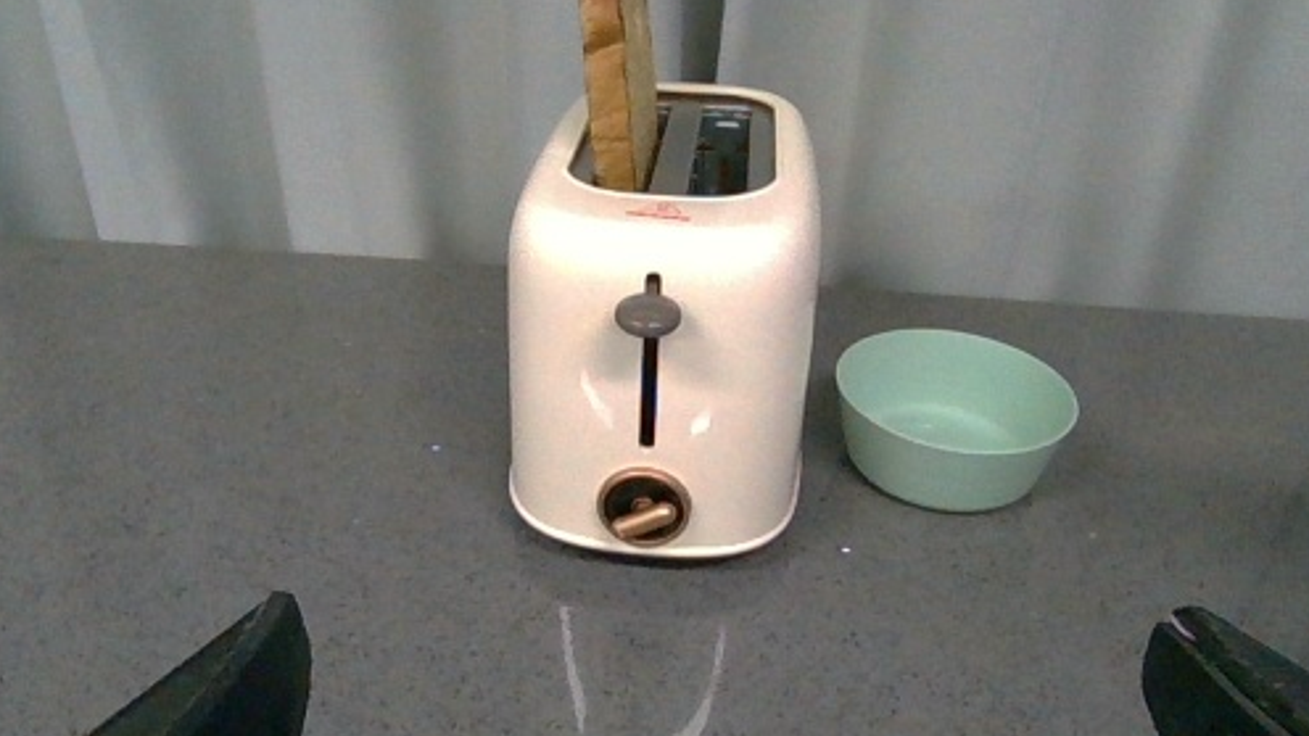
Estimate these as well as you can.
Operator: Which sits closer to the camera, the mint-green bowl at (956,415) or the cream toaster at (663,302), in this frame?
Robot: the cream toaster
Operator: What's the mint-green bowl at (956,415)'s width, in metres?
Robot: 0.114 m
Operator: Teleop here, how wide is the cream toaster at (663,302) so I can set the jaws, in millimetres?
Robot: 120 mm
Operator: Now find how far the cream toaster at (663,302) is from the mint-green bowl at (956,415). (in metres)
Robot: 0.271 m
